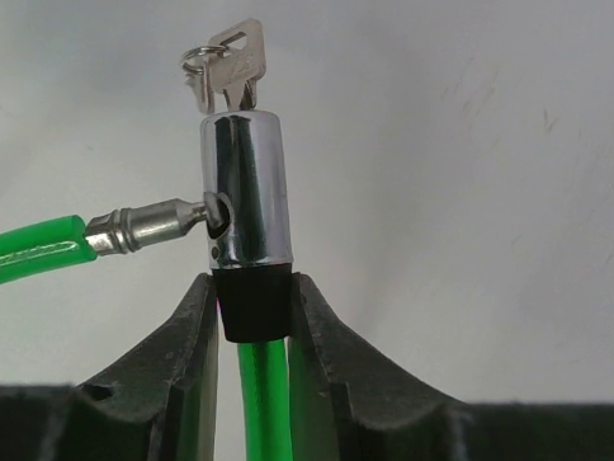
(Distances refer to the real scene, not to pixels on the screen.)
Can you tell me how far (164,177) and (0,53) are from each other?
0.283 feet

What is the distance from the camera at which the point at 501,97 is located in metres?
0.284

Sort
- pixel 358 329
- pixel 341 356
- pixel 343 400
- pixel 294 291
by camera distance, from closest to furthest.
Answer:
1. pixel 343 400
2. pixel 341 356
3. pixel 294 291
4. pixel 358 329

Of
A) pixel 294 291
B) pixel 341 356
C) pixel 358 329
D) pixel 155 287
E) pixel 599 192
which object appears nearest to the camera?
pixel 341 356

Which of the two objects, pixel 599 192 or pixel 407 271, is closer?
pixel 407 271

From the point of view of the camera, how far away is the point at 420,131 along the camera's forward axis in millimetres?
273

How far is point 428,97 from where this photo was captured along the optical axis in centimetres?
27.4

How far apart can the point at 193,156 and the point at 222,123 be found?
4.41 inches

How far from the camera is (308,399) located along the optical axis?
0.314 ft

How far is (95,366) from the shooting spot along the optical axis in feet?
0.776

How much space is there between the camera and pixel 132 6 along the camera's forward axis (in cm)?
23.4

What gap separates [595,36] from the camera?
0.977 feet

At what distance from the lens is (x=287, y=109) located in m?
0.255

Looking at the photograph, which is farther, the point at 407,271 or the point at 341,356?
the point at 407,271

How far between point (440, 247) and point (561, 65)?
0.379 ft

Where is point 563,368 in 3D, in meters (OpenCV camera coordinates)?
(0.135, 0.073, 0.300)

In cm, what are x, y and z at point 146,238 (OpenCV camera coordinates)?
(-4.0, 0.2, 13.5)

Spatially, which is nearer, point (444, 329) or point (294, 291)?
point (294, 291)

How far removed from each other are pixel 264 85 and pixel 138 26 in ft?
0.203

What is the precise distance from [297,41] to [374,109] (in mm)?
49

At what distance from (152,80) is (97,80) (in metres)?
0.024

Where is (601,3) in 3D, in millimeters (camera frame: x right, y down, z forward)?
(155, -120, 298)

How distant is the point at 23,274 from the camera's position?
0.443 ft
